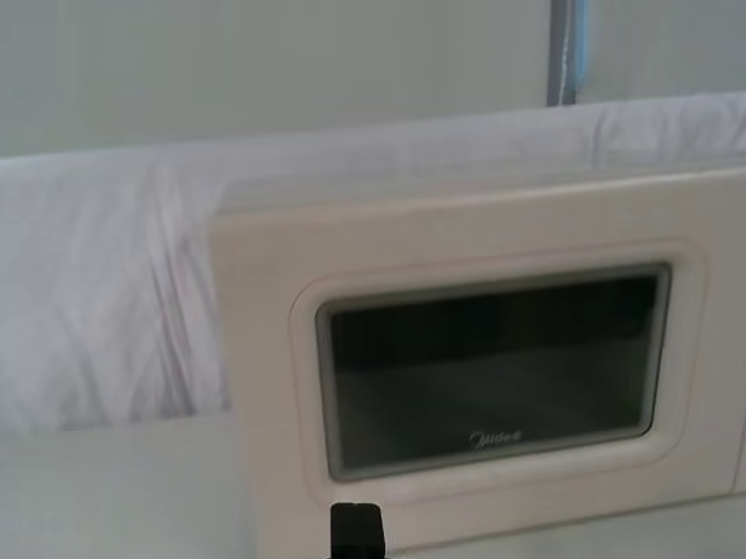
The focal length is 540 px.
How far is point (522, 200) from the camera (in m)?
0.305
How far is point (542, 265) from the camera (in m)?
0.320
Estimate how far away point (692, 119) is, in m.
0.669
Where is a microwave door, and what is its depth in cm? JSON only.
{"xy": [496, 369], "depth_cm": 34.6}
